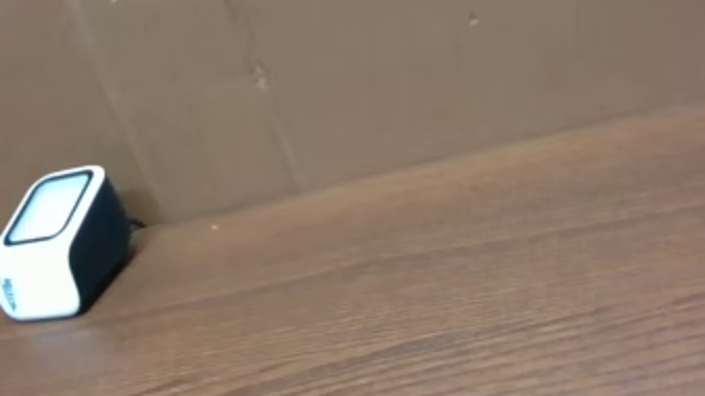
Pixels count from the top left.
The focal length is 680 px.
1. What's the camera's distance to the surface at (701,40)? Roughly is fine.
about 57 cm
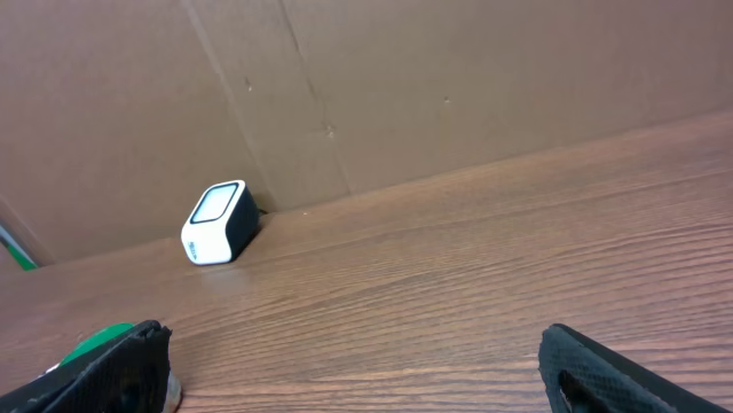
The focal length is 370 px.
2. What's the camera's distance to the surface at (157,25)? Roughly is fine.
about 58 cm
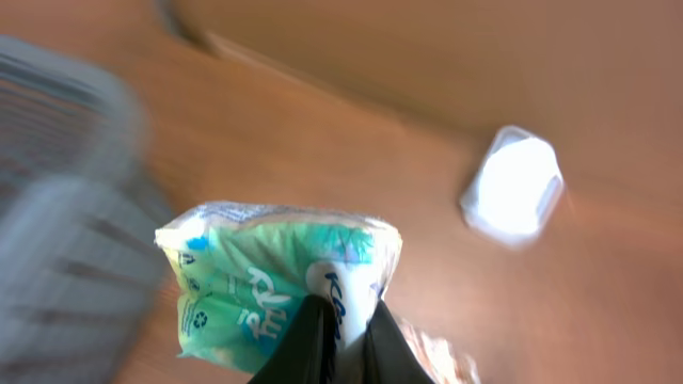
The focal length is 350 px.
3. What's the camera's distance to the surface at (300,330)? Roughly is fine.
about 7 cm
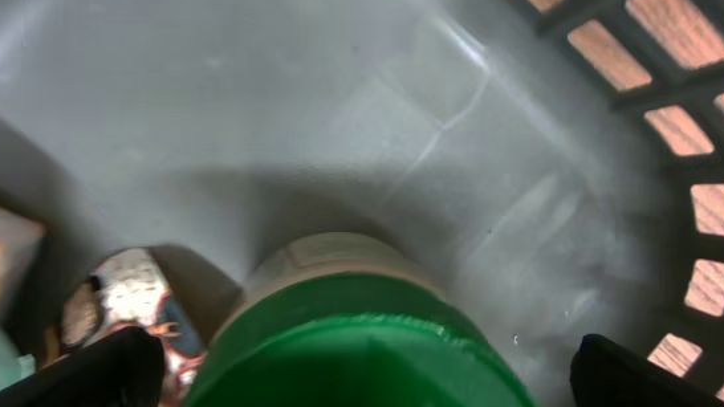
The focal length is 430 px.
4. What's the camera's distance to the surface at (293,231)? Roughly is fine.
about 15 cm
